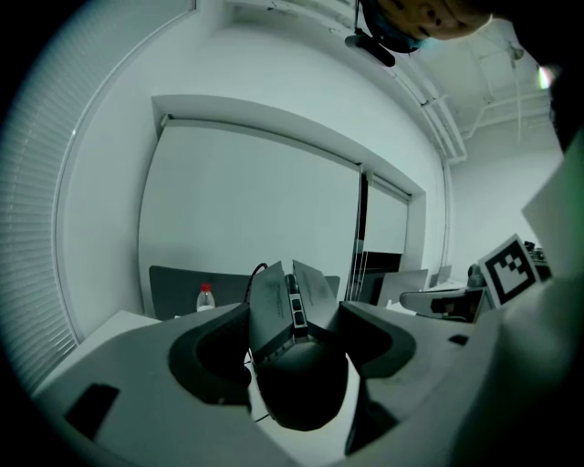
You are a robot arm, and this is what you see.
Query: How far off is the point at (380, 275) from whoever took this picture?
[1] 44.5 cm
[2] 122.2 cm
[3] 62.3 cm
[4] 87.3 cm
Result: 2
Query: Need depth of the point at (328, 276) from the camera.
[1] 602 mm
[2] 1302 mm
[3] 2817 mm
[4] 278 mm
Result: 1
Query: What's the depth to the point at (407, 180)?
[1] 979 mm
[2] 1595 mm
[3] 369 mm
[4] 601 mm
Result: 1
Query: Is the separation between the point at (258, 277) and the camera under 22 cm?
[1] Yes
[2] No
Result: 1
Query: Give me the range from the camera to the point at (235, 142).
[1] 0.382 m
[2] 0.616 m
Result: 2
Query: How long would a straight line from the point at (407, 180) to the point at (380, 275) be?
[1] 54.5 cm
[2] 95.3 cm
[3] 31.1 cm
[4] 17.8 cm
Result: 2
